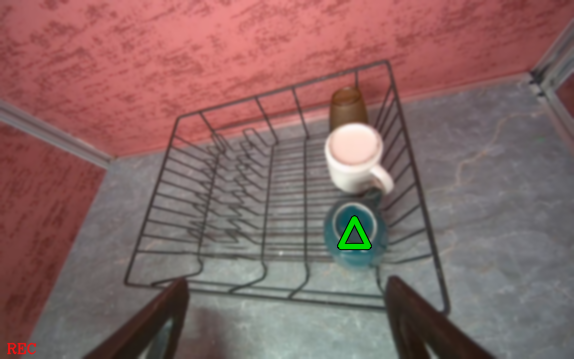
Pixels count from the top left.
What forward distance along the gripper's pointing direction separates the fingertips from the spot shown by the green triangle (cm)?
11 cm

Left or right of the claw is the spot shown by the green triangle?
right

